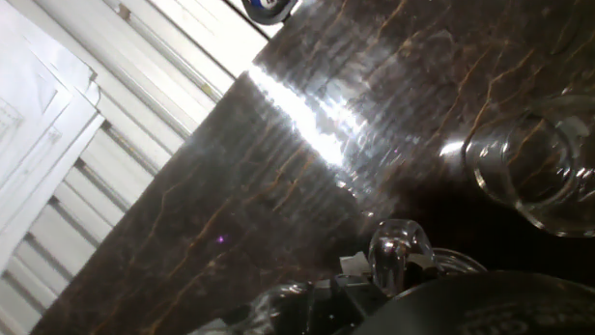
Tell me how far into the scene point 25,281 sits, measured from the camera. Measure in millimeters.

~430 mm

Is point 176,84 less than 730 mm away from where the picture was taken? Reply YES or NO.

YES

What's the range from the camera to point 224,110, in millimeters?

~390 mm

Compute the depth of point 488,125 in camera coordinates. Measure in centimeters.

~35.6 cm

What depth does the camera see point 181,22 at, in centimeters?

~39.9 cm

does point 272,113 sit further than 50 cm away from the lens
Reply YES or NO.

NO

